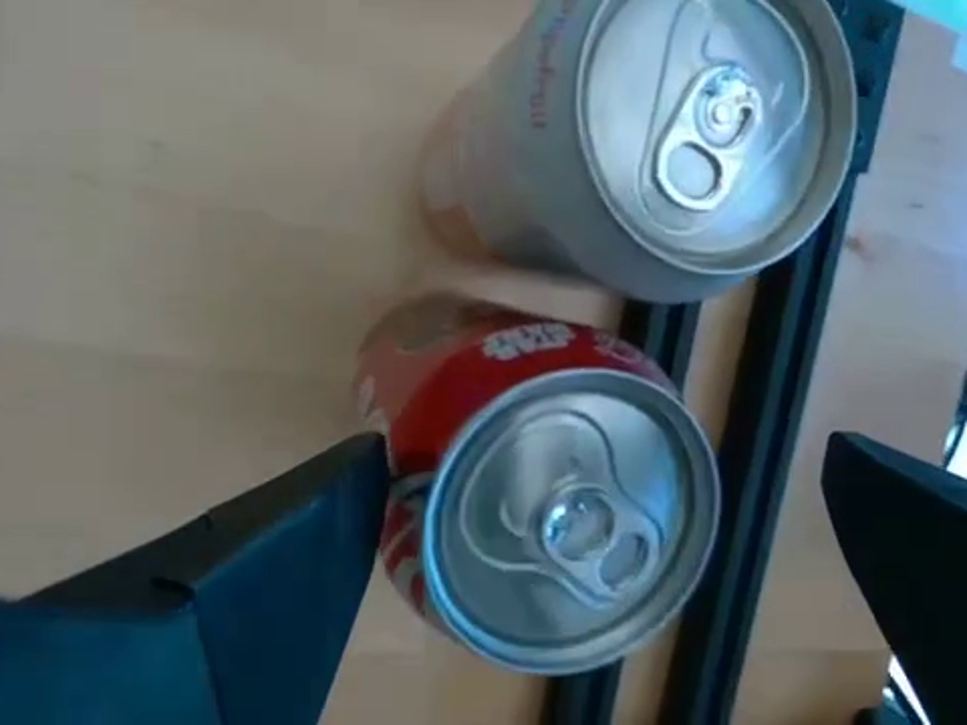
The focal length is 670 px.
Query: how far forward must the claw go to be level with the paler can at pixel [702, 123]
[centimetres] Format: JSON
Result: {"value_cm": 3}
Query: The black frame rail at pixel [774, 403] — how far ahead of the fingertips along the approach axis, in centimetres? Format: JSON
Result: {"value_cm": 14}
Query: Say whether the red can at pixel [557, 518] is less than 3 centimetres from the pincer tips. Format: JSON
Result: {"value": true}
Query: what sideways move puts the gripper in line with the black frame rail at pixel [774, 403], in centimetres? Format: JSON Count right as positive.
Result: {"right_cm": 7}
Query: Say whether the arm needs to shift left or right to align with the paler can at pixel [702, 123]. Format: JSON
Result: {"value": "right"}
